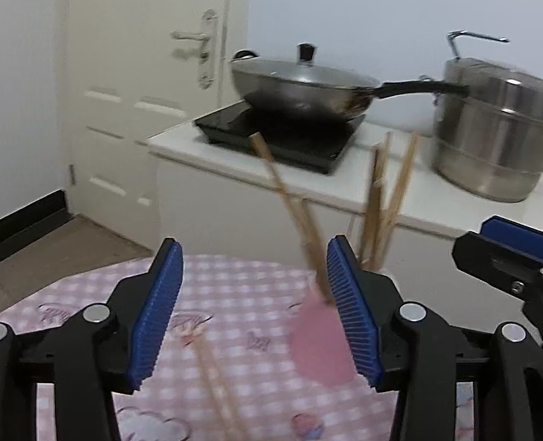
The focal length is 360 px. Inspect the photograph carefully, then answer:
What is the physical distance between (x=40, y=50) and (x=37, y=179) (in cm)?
62.0

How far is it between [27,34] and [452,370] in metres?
1.693

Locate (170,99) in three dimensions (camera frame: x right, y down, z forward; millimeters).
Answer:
(-349, -413, 1152)

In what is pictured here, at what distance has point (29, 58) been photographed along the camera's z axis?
1172 millimetres

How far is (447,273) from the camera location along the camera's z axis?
0.524 metres

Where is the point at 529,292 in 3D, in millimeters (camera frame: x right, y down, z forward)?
(100, 33, 112)

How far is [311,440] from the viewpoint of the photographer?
0.275m

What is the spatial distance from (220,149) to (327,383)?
457mm

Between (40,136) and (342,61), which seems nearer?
(342,61)

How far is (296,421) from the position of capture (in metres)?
0.293

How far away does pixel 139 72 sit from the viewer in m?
1.152

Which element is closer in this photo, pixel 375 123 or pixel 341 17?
pixel 341 17

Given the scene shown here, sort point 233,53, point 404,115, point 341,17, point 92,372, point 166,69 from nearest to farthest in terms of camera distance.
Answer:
point 92,372, point 341,17, point 404,115, point 233,53, point 166,69

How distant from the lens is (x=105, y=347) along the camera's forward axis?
2.76 inches

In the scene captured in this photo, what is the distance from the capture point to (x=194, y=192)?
0.641 m

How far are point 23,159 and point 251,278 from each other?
4.795 feet

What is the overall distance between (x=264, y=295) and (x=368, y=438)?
0.712 feet

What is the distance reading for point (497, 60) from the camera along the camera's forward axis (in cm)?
72.2

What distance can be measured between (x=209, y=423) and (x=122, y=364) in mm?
264

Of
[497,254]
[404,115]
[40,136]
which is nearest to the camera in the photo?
[497,254]

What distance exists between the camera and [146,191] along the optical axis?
140.0 centimetres

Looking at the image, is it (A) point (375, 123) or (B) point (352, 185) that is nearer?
(B) point (352, 185)

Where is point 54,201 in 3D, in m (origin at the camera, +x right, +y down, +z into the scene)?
(-1.101, -0.055, 1.588)
